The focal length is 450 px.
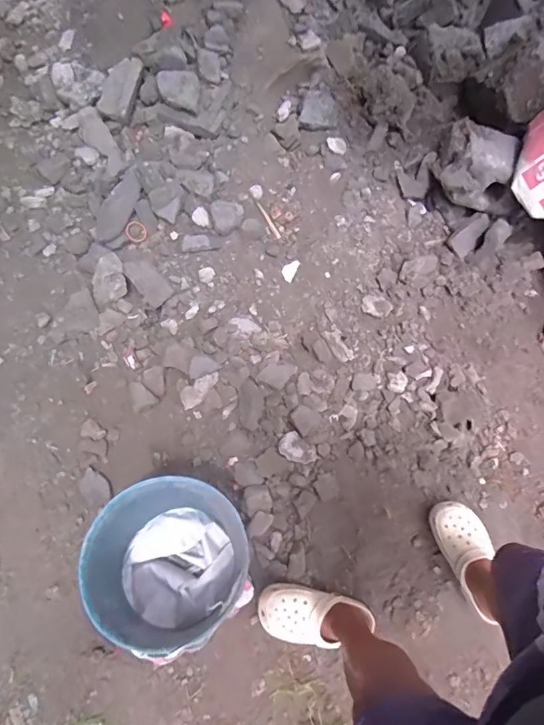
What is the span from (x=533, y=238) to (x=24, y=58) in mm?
1934

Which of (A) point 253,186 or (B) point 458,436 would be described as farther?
(A) point 253,186

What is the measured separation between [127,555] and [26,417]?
45.8cm

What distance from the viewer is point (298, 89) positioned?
165.7 centimetres

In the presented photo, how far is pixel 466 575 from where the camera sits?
113.6cm

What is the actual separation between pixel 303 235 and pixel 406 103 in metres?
0.62

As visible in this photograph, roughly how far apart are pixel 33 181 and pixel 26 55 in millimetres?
540

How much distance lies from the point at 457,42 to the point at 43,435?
1.87 meters

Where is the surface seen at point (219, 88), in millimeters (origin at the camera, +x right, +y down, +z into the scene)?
(-176, -923, 1515)

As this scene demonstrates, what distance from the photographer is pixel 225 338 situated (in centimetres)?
130.0

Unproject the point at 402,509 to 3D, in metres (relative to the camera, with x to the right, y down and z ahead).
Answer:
(0.367, 0.415, 1.266)

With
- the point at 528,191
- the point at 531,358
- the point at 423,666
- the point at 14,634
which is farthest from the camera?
the point at 531,358

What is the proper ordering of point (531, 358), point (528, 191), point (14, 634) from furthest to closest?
point (531, 358), point (528, 191), point (14, 634)

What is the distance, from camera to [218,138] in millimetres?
1478

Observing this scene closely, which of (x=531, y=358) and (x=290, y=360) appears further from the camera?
(x=531, y=358)

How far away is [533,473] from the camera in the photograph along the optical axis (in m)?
1.37

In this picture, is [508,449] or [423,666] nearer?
[423,666]

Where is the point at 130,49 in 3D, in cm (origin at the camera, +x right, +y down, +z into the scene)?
(-49.1, -108.2, 155.3)

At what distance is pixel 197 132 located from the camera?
4.827 ft

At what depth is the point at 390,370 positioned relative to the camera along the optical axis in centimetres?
129.7

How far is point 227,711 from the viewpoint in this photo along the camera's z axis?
42.46 inches

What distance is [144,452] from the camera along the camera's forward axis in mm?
1230

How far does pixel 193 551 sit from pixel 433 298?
105.9 centimetres
